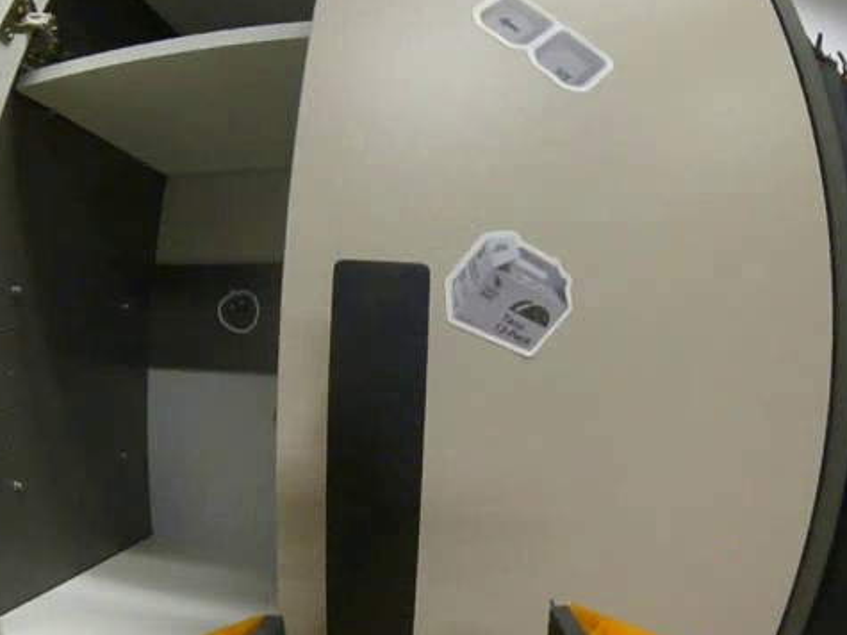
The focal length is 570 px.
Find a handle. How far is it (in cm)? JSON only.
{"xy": [378, 302], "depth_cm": 17.5}
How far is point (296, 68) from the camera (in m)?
0.324
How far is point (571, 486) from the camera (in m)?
0.210
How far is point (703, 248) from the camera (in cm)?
20.8
